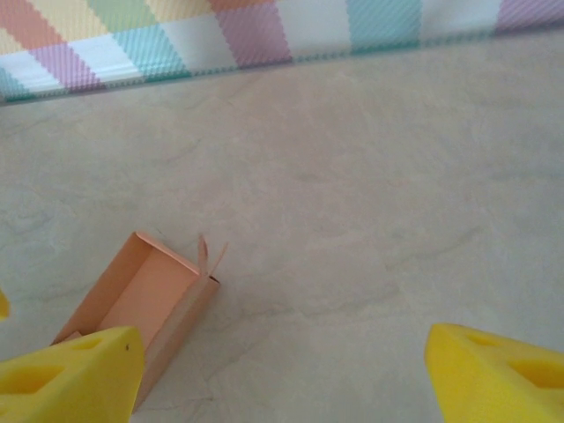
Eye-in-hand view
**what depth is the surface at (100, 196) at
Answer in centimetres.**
48.2cm

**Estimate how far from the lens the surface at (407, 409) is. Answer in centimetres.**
27.6cm

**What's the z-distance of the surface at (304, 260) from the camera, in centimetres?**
35.6cm

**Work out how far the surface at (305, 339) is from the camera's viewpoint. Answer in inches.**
12.7in

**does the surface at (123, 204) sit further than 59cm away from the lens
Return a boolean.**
false

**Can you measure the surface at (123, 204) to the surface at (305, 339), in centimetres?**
30.1cm

